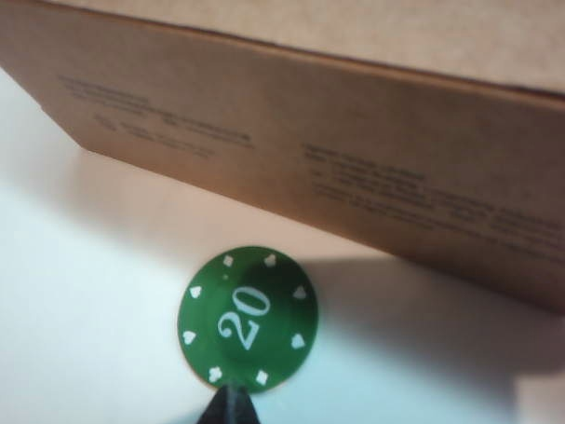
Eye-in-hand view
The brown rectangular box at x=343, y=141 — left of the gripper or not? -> No.
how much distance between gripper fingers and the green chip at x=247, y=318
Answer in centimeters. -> Roughly 2.1 centimeters.
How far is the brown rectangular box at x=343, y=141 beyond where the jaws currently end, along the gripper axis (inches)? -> Roughly 0.3 inches.
